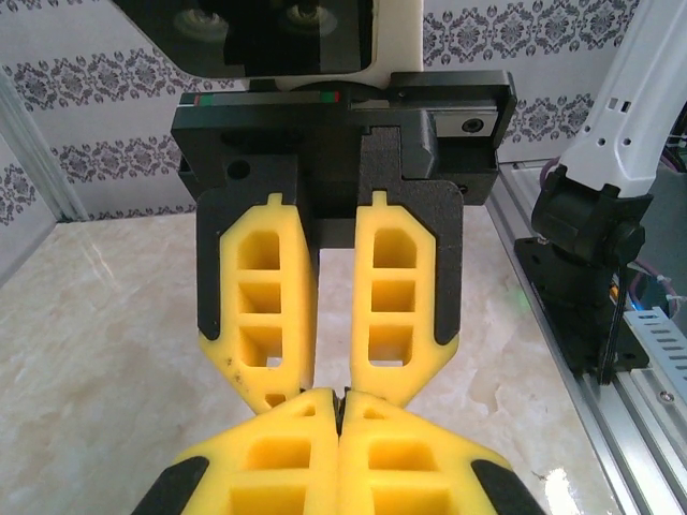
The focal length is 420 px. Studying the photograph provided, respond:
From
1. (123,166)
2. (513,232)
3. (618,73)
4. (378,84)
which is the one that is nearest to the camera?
(378,84)

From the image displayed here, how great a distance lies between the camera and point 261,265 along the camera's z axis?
0.12 meters

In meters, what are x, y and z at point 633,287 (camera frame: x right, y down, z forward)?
(0.332, 0.029, 0.466)

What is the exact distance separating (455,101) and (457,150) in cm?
1.9

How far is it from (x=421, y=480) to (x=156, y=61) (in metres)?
0.71

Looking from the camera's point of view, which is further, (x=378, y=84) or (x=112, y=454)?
(x=112, y=454)

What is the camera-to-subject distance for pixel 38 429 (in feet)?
1.35

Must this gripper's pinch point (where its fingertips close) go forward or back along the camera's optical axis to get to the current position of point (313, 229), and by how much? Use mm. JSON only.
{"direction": "forward", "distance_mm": 53}

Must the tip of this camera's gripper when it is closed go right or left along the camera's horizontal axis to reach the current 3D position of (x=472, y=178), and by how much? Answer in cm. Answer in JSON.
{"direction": "right", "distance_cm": 4.2}

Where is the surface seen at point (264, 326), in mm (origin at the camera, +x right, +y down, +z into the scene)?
(-18, 16, 104)

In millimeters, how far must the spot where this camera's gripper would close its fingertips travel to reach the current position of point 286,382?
16

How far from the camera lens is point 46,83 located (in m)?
0.65

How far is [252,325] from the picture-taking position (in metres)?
0.10

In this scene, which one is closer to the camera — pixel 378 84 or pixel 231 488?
pixel 231 488

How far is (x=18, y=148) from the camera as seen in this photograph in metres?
0.69

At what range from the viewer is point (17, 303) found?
569mm

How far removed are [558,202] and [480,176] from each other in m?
0.30

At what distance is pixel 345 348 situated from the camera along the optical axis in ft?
1.47

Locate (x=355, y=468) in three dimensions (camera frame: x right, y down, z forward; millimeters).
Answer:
(3, 31, 62)

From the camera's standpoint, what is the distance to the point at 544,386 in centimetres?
38.4

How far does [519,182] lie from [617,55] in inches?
13.02

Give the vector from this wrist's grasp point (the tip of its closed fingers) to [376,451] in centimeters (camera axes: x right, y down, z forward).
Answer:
(0.6, -0.2, -2.2)

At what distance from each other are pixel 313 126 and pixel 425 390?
0.34m

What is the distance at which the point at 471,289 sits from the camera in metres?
0.49

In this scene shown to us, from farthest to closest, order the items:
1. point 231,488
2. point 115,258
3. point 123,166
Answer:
point 123,166, point 115,258, point 231,488

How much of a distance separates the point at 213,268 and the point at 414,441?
63 millimetres

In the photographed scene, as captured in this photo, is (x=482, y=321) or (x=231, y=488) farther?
(x=482, y=321)
